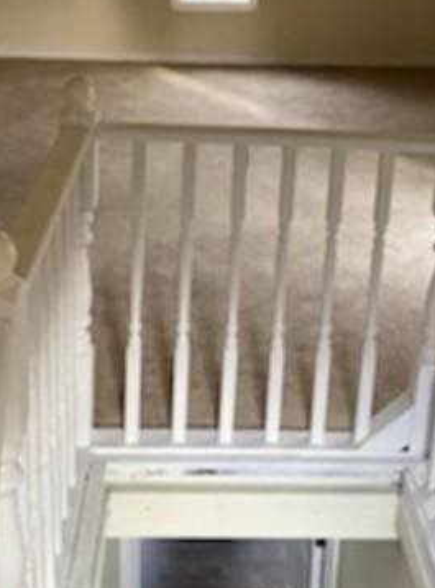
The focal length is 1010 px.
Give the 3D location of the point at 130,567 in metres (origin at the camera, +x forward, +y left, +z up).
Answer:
(3.29, 0.27, -0.85)

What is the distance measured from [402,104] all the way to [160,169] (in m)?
2.30

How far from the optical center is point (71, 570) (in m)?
2.23

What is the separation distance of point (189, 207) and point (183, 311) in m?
0.28

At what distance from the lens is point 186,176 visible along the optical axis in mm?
2479

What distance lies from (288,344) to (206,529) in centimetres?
68

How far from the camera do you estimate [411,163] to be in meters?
5.29

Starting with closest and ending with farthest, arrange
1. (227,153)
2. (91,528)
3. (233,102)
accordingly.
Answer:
(91,528) → (227,153) → (233,102)

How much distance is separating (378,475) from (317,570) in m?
0.90

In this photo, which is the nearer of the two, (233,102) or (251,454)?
(251,454)

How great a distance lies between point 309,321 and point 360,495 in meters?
0.78

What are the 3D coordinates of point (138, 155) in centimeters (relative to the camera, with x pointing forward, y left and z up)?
(245, 19, 34)

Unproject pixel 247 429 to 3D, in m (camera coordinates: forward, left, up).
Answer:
(2.78, -0.08, -0.36)

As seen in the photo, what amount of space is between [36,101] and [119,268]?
297cm

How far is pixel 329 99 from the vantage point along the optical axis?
671 cm

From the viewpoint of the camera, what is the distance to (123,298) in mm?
3476

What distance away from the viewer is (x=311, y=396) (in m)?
2.87

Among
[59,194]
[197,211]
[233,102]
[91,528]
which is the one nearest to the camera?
[59,194]

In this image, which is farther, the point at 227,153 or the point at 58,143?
the point at 227,153

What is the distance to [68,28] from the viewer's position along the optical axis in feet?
24.9

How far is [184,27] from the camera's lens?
7.61 metres

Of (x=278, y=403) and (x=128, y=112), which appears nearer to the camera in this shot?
(x=278, y=403)

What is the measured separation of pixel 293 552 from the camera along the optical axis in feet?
12.8
